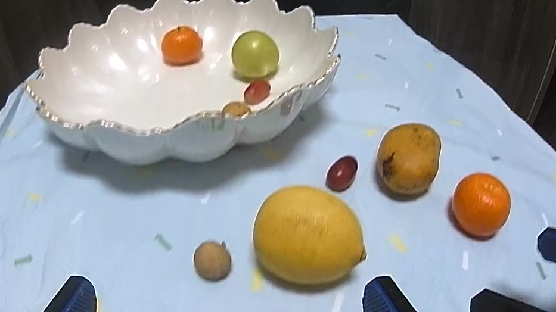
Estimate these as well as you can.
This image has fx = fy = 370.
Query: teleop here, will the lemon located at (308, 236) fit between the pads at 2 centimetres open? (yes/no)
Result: no
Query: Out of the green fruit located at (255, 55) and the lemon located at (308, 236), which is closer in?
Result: the lemon
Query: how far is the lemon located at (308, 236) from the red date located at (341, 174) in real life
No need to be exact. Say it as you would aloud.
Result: nine centimetres
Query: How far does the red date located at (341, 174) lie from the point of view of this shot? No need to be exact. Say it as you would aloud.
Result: twenty-five centimetres
